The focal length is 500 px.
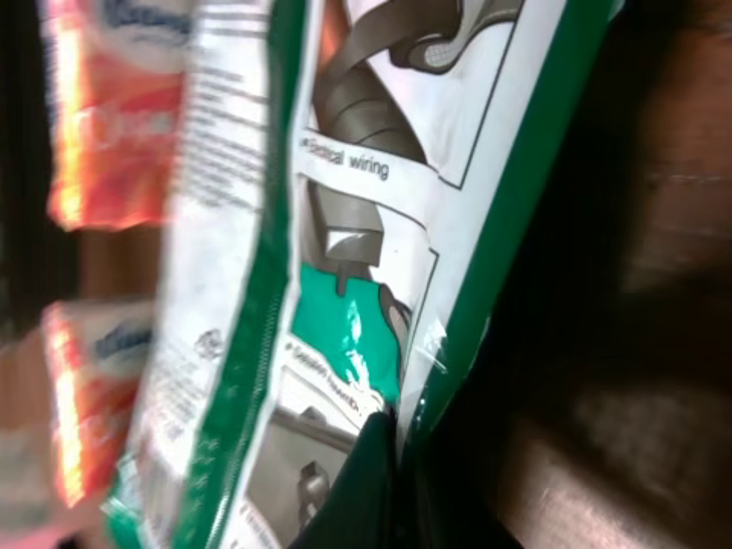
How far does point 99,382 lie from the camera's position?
0.612 ft

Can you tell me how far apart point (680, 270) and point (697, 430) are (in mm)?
25

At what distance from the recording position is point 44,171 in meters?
0.338

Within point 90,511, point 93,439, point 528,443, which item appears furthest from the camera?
point 90,511

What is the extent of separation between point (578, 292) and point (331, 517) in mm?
56

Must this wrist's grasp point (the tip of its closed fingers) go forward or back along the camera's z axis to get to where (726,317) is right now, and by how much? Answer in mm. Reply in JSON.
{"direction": "back", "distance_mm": 25}

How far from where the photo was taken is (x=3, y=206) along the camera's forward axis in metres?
0.328

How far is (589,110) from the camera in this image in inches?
3.17

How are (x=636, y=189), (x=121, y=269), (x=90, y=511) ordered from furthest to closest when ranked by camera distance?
(x=90, y=511)
(x=121, y=269)
(x=636, y=189)

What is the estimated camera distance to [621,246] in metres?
0.080

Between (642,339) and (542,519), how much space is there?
43 millimetres

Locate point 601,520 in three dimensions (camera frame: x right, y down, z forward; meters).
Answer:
(0.043, 0.045, 0.087)

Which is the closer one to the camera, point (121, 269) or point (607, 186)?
point (607, 186)

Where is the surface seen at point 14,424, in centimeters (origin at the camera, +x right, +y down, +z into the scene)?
(-54.2, 23.2, 79.2)

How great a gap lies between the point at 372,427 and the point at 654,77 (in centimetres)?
7.2

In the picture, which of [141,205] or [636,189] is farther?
[141,205]

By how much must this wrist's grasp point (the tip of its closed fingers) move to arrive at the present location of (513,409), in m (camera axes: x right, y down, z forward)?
(0.024, -0.007, 0.004)

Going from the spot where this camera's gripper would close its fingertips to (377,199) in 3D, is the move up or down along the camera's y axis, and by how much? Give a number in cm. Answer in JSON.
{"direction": "up", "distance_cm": 5.0}

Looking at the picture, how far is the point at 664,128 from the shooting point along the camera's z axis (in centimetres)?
7.3

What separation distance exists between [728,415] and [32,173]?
1.274ft

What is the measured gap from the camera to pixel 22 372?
67.4 centimetres

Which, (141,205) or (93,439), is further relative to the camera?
(93,439)

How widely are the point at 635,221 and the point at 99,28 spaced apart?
14.6cm

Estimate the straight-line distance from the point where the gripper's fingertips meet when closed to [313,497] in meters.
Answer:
0.037

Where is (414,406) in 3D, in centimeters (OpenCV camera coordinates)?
(0.9, 2.4, 8.9)

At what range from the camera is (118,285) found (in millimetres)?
305

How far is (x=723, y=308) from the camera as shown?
0.070 metres
